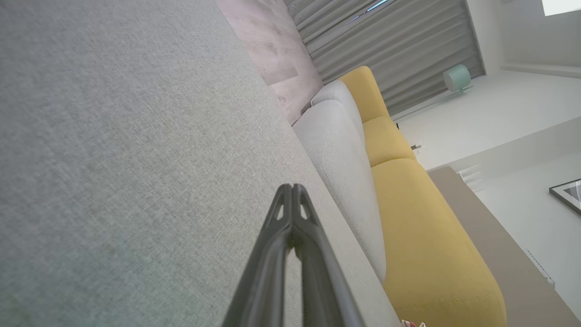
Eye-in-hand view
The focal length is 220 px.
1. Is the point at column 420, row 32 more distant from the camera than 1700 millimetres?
Yep.
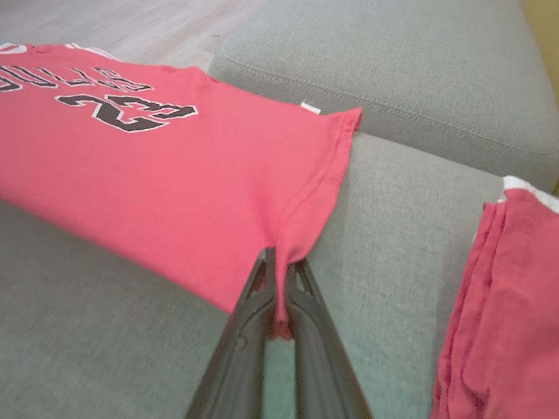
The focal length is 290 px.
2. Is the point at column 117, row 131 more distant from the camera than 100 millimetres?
Yep.
